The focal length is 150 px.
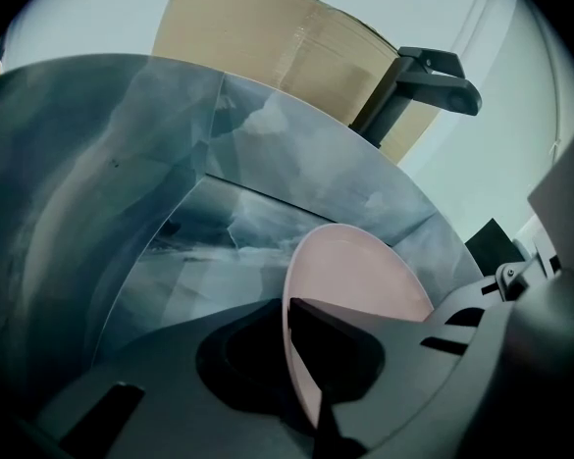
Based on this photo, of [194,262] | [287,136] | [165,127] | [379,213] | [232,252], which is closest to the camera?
[165,127]

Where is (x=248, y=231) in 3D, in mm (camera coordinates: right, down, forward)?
(-41, 3, 154)

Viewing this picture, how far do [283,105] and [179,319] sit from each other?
0.681ft

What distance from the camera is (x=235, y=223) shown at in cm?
15.3

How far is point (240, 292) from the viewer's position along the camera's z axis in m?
0.110

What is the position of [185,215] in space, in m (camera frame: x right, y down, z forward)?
(-0.099, -0.014, 0.128)

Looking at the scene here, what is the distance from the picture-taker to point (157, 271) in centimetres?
8.6

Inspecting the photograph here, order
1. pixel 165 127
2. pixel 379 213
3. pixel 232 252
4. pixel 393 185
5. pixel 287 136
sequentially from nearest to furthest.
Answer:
pixel 165 127
pixel 232 252
pixel 287 136
pixel 393 185
pixel 379 213

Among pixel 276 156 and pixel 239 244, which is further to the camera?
pixel 276 156

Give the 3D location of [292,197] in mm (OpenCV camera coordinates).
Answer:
(9, -46, 212)

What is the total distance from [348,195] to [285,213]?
0.099 meters

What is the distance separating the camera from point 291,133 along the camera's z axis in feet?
0.490

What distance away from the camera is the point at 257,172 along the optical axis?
0.183m

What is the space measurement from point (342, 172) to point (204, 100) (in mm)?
175

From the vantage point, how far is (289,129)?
5.75 inches

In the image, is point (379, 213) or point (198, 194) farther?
point (379, 213)

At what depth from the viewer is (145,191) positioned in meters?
0.075

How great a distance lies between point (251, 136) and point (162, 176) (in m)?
0.105

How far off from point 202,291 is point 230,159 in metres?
0.153

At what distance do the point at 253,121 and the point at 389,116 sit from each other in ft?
0.643

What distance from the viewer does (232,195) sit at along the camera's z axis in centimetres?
17.9

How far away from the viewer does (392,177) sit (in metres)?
0.184

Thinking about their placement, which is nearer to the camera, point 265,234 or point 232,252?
point 232,252
